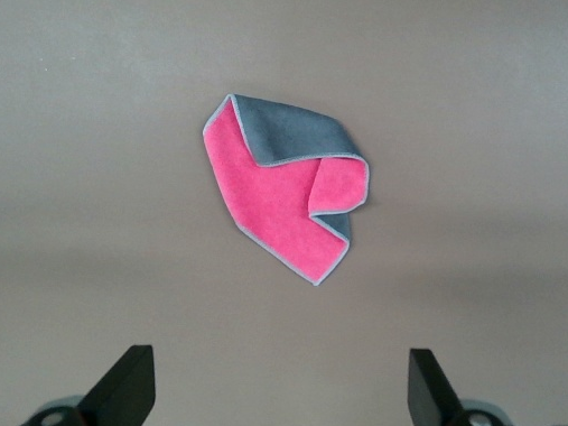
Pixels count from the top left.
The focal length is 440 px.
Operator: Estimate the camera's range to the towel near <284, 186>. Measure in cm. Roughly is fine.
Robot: Depth: 56 centimeters.
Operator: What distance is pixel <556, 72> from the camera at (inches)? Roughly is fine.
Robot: Looks like 20 inches.
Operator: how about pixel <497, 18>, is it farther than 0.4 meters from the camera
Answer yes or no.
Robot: Yes
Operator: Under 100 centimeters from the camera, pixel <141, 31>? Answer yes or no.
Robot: Yes
